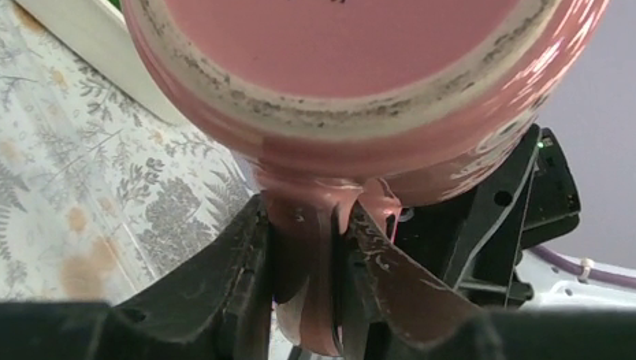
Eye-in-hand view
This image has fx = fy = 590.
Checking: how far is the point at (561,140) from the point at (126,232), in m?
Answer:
~0.576 m.
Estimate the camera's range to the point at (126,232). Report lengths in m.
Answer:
~0.552 m.
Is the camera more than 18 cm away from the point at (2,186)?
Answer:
Yes.
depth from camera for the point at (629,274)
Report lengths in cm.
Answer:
~48.0 cm.
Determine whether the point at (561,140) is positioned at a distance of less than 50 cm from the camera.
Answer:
No.
